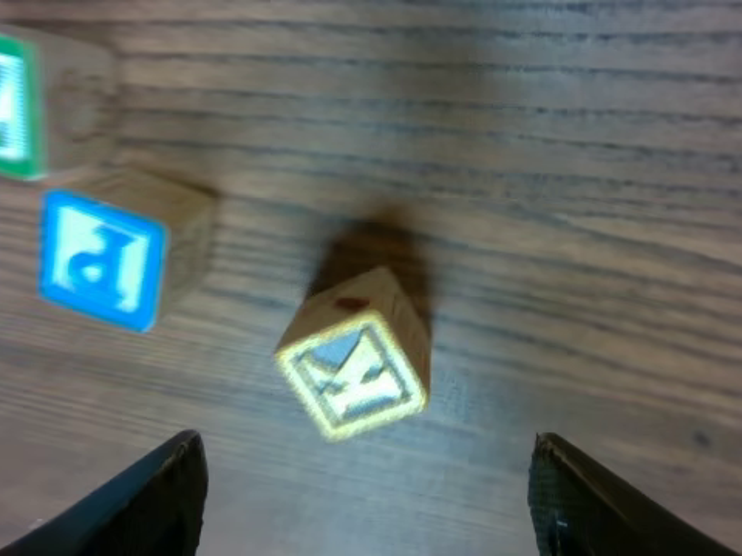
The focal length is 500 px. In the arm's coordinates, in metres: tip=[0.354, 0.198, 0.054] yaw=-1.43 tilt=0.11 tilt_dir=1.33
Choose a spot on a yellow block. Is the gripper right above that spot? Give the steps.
Yellow block: pixel (356, 363)
Spot straight below the gripper: (377, 377)
Offset right in the image ≈ -0.006 m
Offset up in the image ≈ 0.004 m
Image right, in the arm's axes = (cos(yaw), sin(yaw)) = (cos(-1.43), sin(-1.43)) = (0.140, -0.990)
Image up, in the arm's axes = (-sin(yaw), cos(yaw)) = (0.990, 0.140)
Move = offset right · image right + offset up · image up = -0.006 · (0.140, -0.990) + 0.004 · (0.990, 0.140) = (0.003, 0.006) m
Target = tip + move = (0.354, 0.198) + (0.003, 0.006) = (0.357, 0.204) m
Length of the move = √(0.003² + 0.006²) = 0.007 m
Lined up (within 0.02 m)? 0.007 < 0.02, so yes
